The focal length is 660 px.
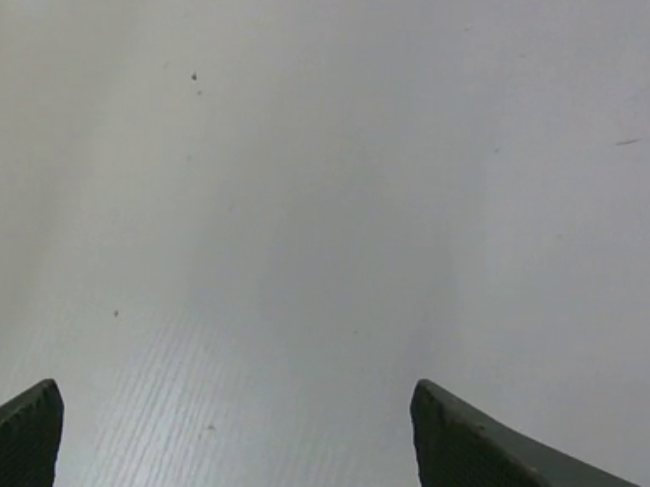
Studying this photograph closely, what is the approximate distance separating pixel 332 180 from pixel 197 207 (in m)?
0.08

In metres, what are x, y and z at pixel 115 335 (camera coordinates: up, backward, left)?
(-0.050, -0.348, 0.114)

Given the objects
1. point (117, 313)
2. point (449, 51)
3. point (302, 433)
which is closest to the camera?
point (302, 433)

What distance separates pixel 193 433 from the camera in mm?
330

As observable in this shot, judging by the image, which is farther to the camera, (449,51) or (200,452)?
(449,51)

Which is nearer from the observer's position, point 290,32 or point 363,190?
point 363,190

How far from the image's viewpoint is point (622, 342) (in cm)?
33.0

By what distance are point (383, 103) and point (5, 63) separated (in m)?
0.24

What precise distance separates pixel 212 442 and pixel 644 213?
0.24 meters

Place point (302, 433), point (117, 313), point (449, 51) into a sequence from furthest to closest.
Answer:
1. point (449, 51)
2. point (117, 313)
3. point (302, 433)

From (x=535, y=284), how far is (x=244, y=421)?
0.16 m

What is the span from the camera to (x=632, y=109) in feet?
1.19

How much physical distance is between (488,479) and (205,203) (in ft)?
0.94

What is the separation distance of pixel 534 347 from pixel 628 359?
0.04 m

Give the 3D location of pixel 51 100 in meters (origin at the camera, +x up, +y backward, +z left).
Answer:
(0.088, -0.395, 0.167)

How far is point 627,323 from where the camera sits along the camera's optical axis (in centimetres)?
33.2

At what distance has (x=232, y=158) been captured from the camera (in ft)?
1.22

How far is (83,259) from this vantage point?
0.36 metres

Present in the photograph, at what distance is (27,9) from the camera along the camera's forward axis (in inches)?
16.37

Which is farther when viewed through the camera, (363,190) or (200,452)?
(363,190)

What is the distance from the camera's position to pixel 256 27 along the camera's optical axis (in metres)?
0.40

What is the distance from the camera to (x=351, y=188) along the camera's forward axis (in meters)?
0.36

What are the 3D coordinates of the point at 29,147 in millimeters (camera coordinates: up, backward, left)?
(58, -386, 178)
